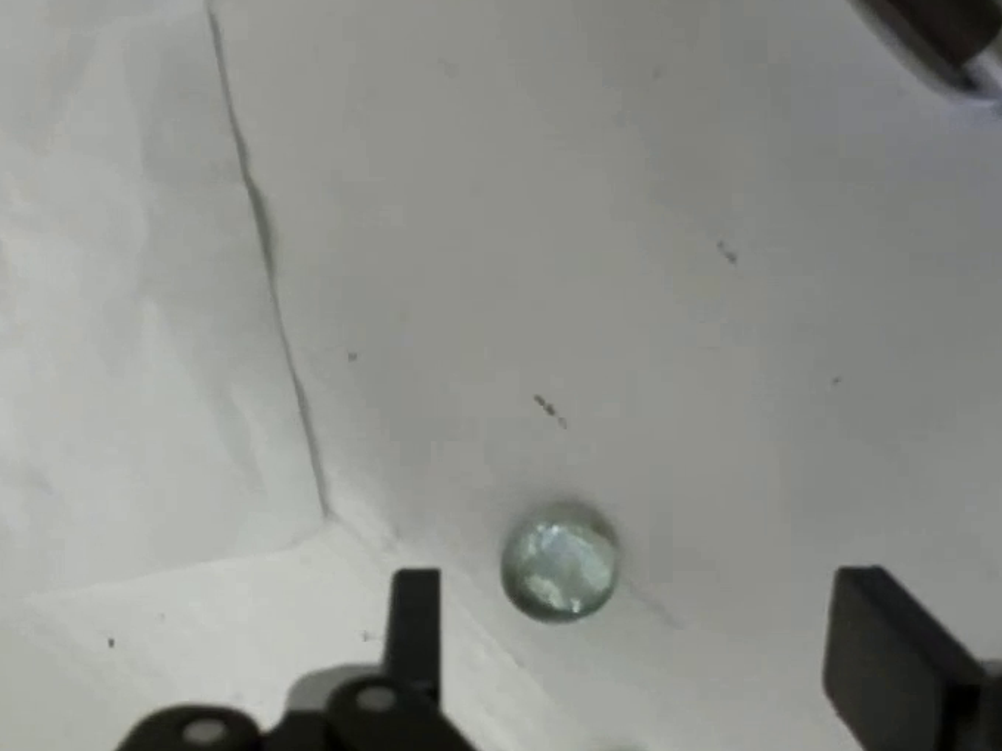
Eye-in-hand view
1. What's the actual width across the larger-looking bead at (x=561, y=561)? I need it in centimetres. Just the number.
2.2
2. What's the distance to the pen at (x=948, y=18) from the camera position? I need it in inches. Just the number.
6.2
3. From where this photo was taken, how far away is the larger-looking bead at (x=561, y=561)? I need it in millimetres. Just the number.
193
